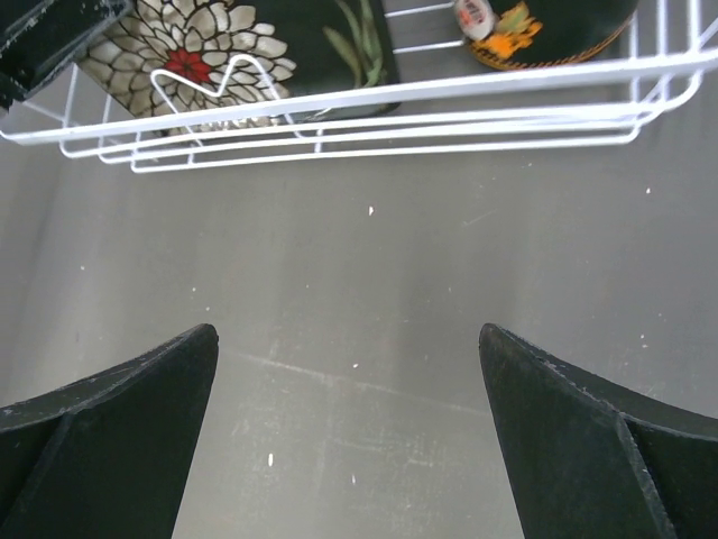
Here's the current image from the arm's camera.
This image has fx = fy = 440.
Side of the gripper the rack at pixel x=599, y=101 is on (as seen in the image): right
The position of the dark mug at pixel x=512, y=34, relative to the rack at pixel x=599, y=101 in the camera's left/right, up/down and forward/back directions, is 62 millimeters to the left, 29 millimeters up and 22 millimeters back.
